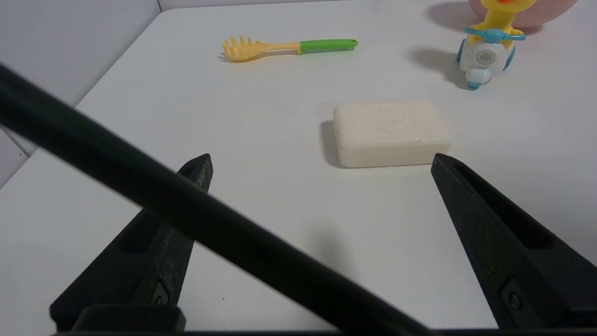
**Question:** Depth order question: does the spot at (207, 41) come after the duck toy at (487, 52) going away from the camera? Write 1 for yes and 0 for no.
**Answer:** 1

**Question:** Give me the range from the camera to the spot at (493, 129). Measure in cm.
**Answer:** The range from the camera to the spot at (493, 129) is 27.2 centimeters.

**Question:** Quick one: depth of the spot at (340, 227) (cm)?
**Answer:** The depth of the spot at (340, 227) is 20.4 centimeters.

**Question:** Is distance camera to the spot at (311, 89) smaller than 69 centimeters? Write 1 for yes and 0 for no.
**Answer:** 1

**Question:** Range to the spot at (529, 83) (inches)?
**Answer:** Seen from the camera, the spot at (529, 83) lies at a depth of 12.8 inches.

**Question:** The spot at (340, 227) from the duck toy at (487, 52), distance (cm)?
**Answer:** The straight-line distance between the spot at (340, 227) and the duck toy at (487, 52) is 24.1 centimeters.

